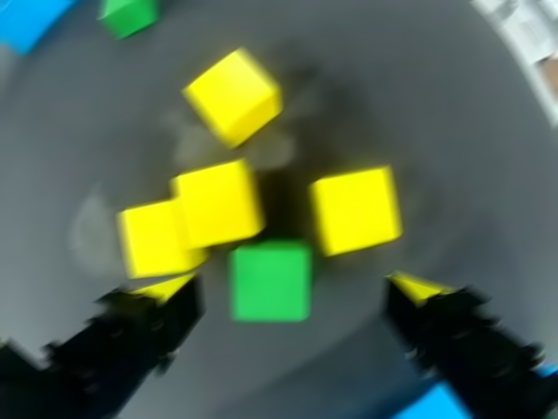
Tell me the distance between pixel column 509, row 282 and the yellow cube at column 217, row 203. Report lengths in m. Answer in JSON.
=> {"value_m": 0.191}
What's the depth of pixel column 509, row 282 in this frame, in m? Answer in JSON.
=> {"value_m": 0.120}
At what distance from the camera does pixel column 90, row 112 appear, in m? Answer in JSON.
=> {"value_m": 0.131}
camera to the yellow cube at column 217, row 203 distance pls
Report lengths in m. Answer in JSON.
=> {"value_m": 0.099}
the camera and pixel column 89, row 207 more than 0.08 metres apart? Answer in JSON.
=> {"value": true}
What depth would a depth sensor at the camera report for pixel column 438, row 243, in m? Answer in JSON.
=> {"value_m": 0.122}
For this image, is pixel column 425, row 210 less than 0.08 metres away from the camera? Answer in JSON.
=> {"value": false}
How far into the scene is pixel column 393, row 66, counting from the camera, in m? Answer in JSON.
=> {"value_m": 0.121}
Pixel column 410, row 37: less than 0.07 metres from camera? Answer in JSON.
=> {"value": false}
